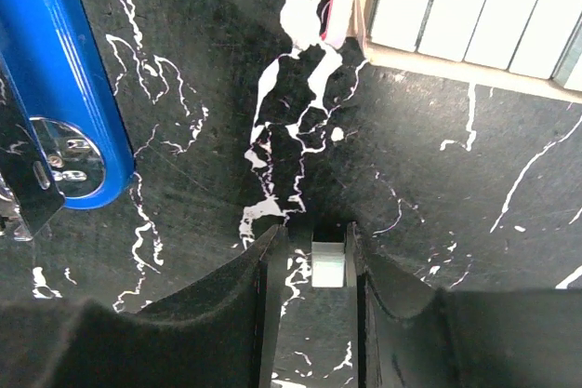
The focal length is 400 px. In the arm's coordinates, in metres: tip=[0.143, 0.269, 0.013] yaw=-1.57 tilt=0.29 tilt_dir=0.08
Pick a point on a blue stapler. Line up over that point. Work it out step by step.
Blue stapler: at (37, 153)
Where the gripper would land: (314, 230)
Gap right in the picture ≈ -0.068 m
Gap up in the picture ≈ 0.047 m
Picture right, in the arm's axes = (cos(yaw), sin(yaw)) = (cos(-1.57), sin(-1.57)) = (0.001, -1.000)
Picture up, in the arm's axes = (-sin(yaw), cos(yaw)) = (1.000, 0.001)
Move = gap right · picture right + gap up · picture up = -0.068 · (0.001, -1.000) + 0.047 · (1.000, 0.001) = (0.047, 0.068) m
Target = tip + move = (0.143, 0.269) + (0.047, 0.068) = (0.190, 0.337) m
Distance to move = √(0.047² + 0.068²) = 0.083 m
Lined up already (within 0.02 m)? 0.083 ≥ 0.02, so no
